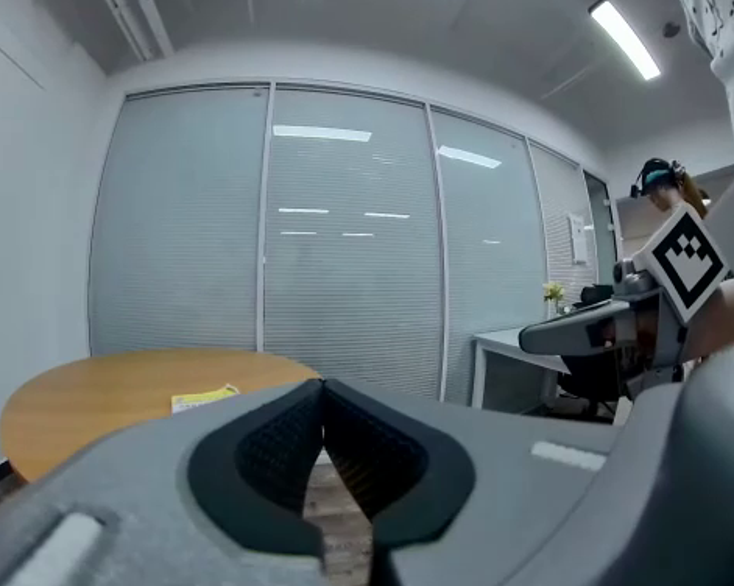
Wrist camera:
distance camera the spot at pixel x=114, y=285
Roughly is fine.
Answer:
87 cm
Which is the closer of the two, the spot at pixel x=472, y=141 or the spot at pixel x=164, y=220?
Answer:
the spot at pixel x=164, y=220
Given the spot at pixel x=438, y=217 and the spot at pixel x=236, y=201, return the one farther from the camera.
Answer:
the spot at pixel x=438, y=217
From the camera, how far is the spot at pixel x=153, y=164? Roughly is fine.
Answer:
91 cm
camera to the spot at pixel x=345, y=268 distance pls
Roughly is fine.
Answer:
131 cm
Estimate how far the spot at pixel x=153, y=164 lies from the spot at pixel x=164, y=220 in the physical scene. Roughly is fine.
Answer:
39 cm
